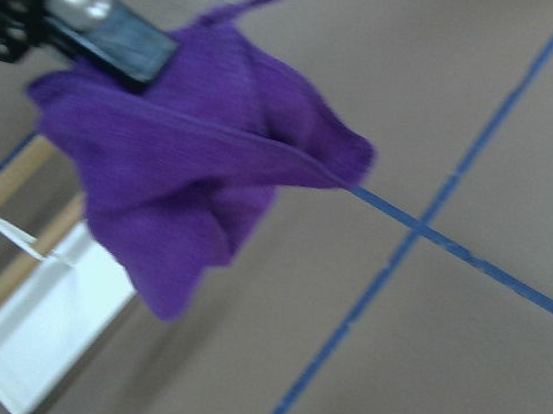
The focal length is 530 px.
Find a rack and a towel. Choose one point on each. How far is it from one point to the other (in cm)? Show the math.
Rack: at (40, 326), depth ≈ 48.5 cm
Towel: at (196, 166), depth ≈ 22.4 cm
Gap in the image plane ≈ 22.6 cm
Depth gap = 48.5 - 22.4 = 26.1 cm
Straight-line distance = √(gap in the image plane² + depth gap²) = √(22.6² + 26.1²) = 34.5 cm
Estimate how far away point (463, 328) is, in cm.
42.2
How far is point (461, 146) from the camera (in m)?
0.486
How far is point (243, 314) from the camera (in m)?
0.456
